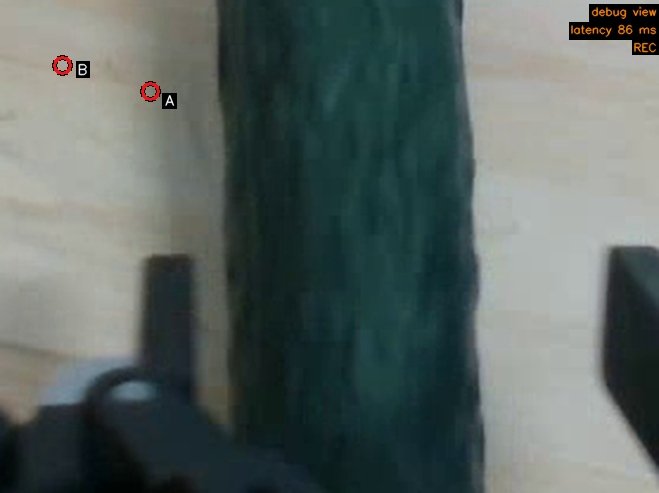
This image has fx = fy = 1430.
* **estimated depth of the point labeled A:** 25.0 cm
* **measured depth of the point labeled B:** 24.7 cm
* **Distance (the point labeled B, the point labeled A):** 1.6 cm
